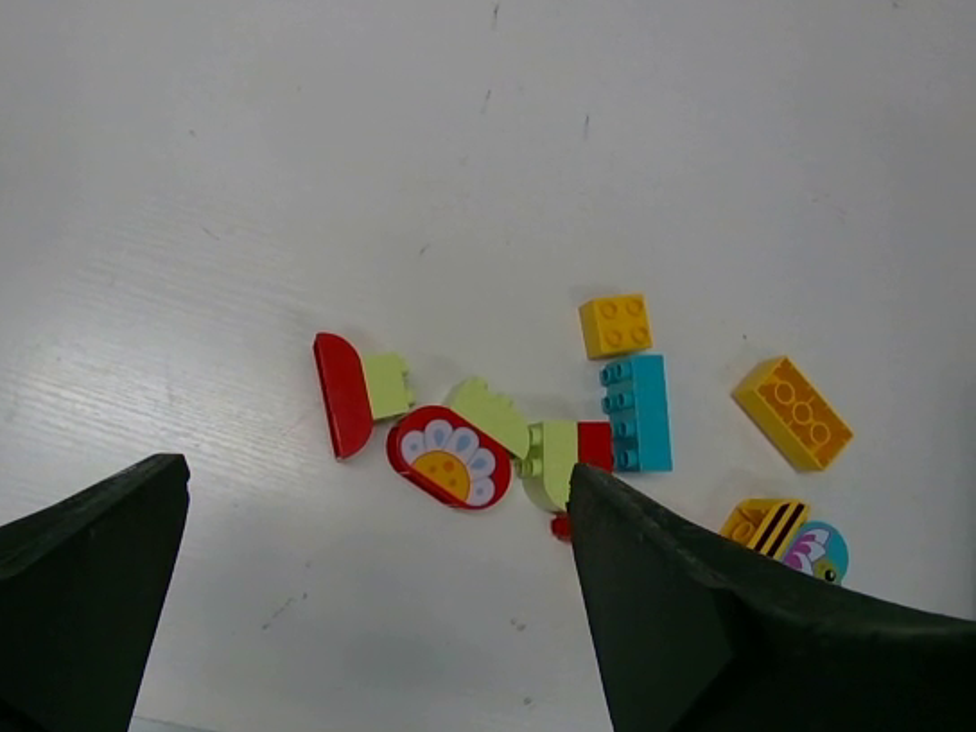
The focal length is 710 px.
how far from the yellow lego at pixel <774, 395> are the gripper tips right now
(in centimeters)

Around 33.8 centimeters, I'd say.

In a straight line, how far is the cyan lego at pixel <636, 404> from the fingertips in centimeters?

That's about 26.1 centimeters.

